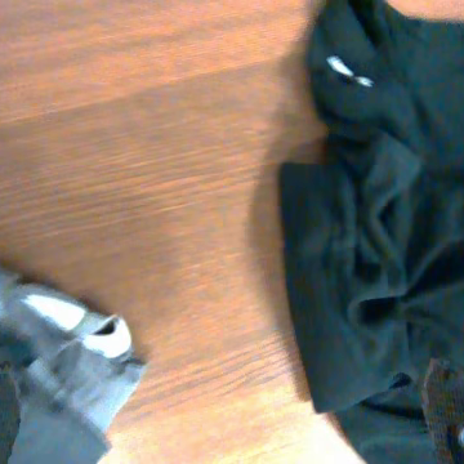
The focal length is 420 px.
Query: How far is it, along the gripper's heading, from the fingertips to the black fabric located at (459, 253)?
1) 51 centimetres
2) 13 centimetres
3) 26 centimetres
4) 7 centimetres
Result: 3) 26 centimetres
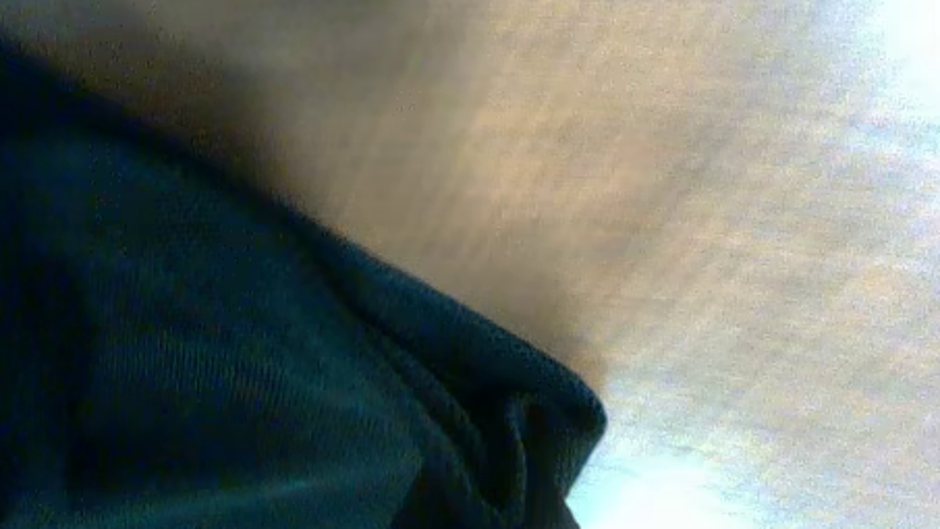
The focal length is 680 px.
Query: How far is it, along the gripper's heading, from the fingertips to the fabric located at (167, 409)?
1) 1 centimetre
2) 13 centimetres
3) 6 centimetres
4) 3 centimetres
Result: 4) 3 centimetres
